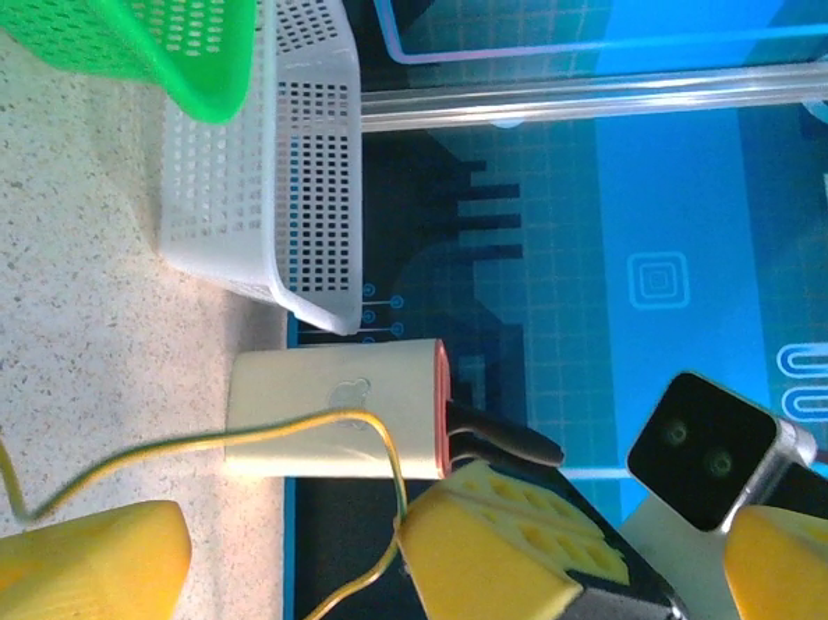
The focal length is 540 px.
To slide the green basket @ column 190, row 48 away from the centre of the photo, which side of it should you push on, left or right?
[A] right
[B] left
[A] right
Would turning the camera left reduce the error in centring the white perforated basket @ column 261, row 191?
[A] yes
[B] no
[A] yes
